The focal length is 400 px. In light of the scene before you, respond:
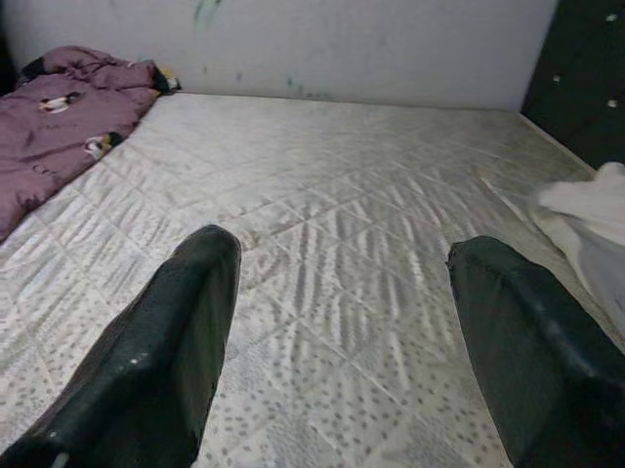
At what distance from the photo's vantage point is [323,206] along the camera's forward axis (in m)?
0.86

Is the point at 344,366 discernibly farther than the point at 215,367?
Yes

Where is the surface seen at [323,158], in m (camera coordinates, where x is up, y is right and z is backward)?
(0.191, 0.034, -1.067)

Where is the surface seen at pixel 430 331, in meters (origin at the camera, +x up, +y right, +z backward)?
(-0.150, 0.176, -0.589)

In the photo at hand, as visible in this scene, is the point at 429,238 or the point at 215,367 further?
the point at 429,238

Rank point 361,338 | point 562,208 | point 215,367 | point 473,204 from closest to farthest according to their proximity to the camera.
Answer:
point 215,367, point 361,338, point 562,208, point 473,204

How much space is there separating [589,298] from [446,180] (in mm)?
423

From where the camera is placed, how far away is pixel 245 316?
59.3cm

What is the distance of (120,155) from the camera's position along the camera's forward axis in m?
1.02

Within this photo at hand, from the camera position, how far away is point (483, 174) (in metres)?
1.04

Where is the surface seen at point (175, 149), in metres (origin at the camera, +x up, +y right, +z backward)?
(0.215, -0.361, -1.068)

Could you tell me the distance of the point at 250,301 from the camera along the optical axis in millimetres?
618

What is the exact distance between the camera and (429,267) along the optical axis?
713 mm

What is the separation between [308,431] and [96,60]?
1438 millimetres

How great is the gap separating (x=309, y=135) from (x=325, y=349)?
0.79m

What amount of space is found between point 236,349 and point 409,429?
9.45 inches

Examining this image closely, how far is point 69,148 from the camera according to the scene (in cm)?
97.8

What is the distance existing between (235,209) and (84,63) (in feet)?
3.19

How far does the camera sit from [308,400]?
0.49 metres

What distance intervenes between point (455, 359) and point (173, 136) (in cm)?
94.2

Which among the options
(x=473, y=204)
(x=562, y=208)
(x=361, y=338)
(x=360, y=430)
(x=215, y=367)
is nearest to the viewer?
(x=215, y=367)

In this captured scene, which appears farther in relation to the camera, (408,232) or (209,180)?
(209,180)

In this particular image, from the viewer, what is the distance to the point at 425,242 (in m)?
0.78
